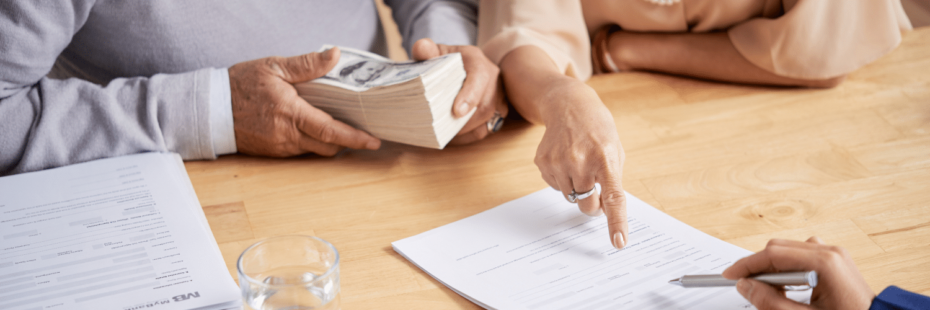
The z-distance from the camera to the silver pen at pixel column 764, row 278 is 71.1 cm.
